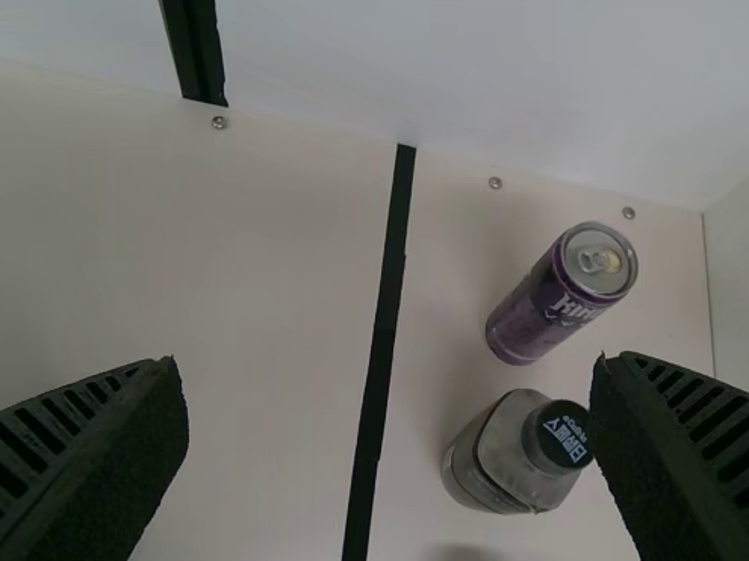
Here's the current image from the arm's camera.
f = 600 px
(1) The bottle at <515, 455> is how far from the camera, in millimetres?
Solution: 340
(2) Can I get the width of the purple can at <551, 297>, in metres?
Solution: 0.053
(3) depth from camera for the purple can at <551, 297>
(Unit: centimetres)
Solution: 39.6
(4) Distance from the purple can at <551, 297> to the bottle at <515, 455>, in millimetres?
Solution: 114
